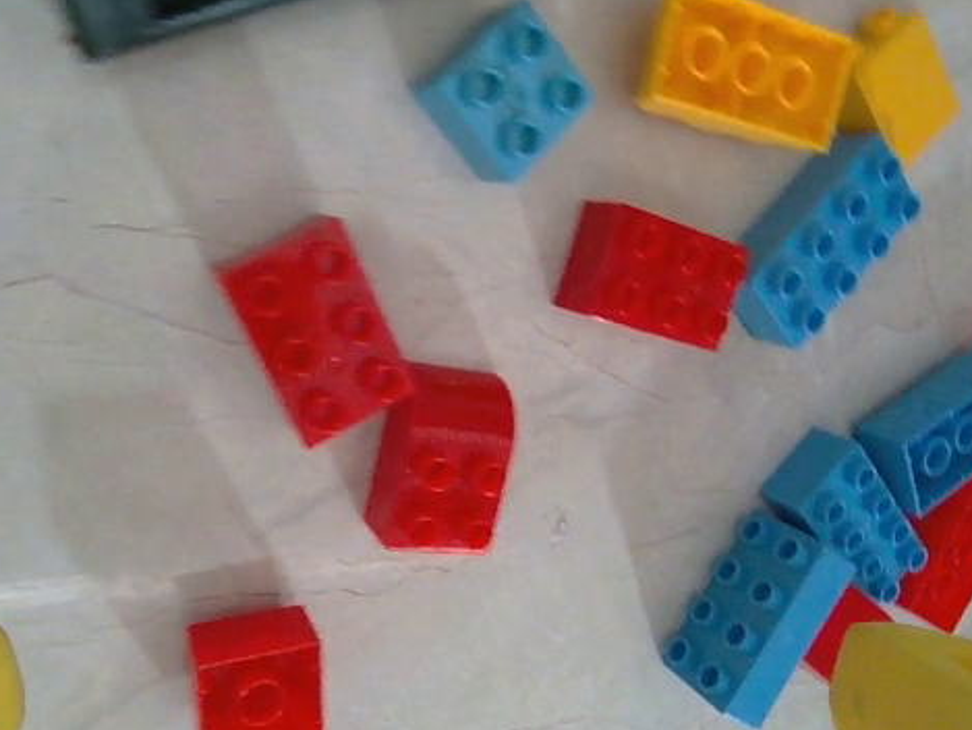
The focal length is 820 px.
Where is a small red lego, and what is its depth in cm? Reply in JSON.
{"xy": [253, 658], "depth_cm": 20.0}
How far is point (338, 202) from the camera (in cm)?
20.8
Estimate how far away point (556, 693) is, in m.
0.270
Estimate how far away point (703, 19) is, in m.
0.214
